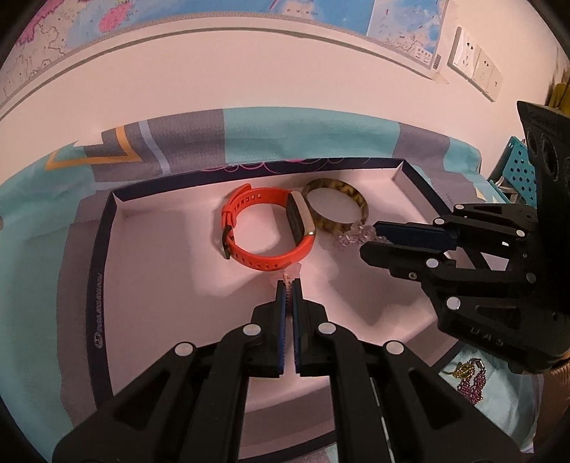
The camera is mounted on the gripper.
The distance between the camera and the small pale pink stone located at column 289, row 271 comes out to 13.6 cm.
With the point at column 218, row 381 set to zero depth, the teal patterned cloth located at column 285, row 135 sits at 18.3 cm.
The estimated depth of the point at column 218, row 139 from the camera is 21.4 cm.
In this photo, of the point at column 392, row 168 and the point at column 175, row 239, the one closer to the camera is the point at column 175, row 239.
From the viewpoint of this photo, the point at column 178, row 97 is 18.0 cm away.
